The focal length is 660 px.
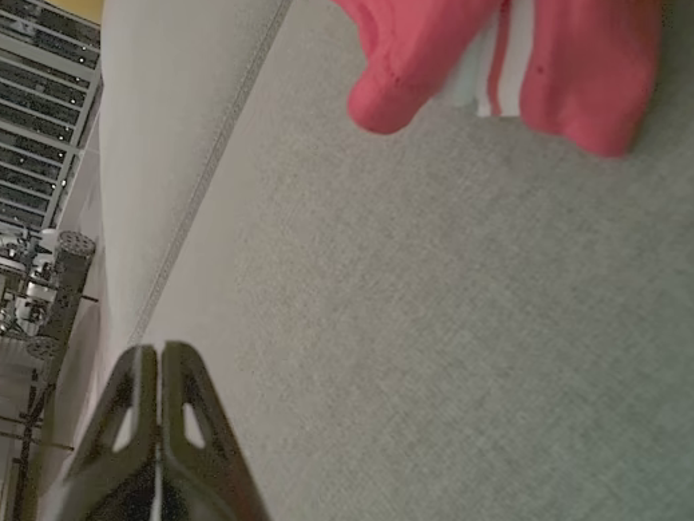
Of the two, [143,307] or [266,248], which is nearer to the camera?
[266,248]

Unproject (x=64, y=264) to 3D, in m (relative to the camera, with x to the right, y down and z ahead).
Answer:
(-1.382, 0.008, 3.085)

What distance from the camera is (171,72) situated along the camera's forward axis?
0.818 meters

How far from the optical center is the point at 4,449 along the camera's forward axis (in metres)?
2.739

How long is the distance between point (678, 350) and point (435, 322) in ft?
0.217

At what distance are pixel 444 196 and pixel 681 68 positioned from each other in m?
0.068

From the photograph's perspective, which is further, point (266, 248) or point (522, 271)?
point (266, 248)

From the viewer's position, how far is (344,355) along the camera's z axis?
0.237 metres

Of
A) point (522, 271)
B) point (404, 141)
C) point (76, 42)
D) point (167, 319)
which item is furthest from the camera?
point (76, 42)

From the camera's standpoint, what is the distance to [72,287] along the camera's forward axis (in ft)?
9.775

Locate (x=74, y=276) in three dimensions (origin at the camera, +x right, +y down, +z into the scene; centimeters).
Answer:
(-131.2, 6.8, 304.1)

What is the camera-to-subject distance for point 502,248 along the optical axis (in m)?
0.199

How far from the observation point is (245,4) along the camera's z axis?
64.5cm

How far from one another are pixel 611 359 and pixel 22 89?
4.284 metres

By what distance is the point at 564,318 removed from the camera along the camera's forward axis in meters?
0.178

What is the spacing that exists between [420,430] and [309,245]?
10.3 centimetres

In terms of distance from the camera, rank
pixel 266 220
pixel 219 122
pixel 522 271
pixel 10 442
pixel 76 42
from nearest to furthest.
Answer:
pixel 522 271, pixel 266 220, pixel 219 122, pixel 10 442, pixel 76 42

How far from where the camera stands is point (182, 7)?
90.4 cm

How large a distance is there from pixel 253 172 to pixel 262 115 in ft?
0.141

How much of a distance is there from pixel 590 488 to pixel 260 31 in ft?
1.804

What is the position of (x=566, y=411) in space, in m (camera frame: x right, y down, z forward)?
(0.049, 0.036, 0.171)

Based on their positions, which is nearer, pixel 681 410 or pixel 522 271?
pixel 681 410

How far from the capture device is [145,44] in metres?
1.075
